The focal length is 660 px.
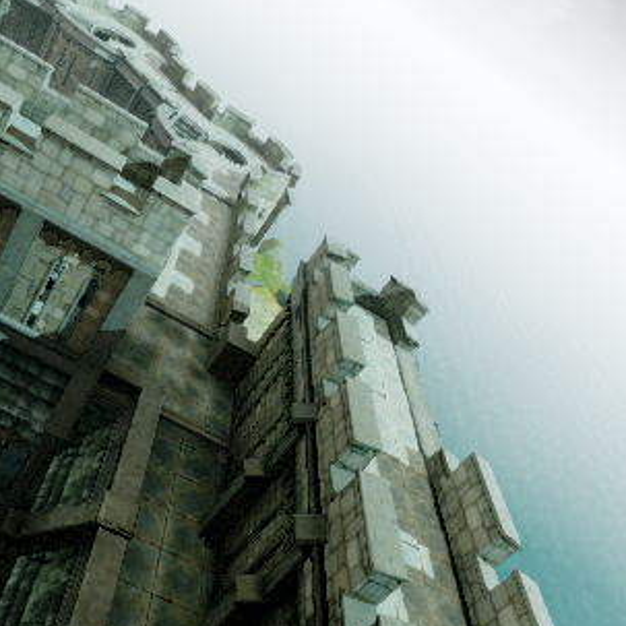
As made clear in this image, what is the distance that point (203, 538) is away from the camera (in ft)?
55.4

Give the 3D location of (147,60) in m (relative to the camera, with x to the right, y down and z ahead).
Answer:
(-12.78, -19.08, 49.08)

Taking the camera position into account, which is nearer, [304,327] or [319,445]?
[319,445]

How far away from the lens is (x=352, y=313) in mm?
21715

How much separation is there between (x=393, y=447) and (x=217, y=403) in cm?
720

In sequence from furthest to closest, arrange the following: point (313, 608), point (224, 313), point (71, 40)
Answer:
point (71, 40) → point (224, 313) → point (313, 608)

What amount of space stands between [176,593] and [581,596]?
268ft

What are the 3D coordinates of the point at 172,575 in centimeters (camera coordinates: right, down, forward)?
(-343, 627, 1538)

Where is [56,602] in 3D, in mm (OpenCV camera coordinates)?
(-5545, 6206, 13484)

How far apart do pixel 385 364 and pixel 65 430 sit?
9.48 meters

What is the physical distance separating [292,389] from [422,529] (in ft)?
17.2

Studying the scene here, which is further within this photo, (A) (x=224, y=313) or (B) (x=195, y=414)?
(A) (x=224, y=313)

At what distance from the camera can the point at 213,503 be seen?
59.4 feet

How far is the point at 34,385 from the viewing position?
17971mm

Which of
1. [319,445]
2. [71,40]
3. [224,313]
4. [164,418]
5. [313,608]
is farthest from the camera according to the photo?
[71,40]

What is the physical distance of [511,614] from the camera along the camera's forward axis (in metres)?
12.4

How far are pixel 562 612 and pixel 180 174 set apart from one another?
69947 millimetres

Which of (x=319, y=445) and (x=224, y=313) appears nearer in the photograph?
(x=319, y=445)

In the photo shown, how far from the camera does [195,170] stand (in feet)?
60.5

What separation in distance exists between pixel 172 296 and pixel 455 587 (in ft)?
52.0

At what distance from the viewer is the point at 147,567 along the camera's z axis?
49.6 ft

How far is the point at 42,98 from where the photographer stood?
1781 cm

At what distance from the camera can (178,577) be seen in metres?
15.5
